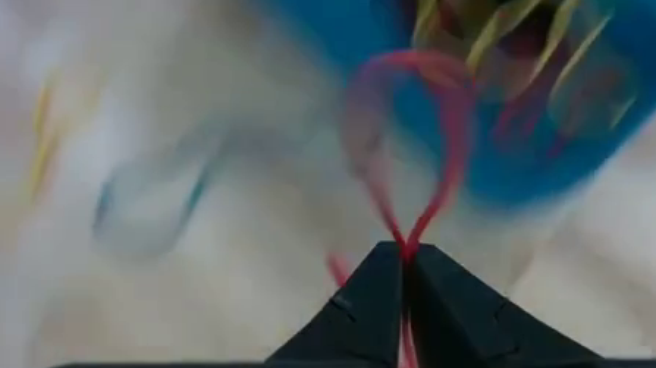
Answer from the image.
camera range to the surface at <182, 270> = 231 millimeters
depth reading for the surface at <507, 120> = 237 millimeters
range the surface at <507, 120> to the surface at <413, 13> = 82 millimeters
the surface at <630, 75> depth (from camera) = 241 millimeters
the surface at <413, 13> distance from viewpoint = 265 millimeters
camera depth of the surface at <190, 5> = 286 millimeters
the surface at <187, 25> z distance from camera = 281 millimeters
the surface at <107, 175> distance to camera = 252 millimeters
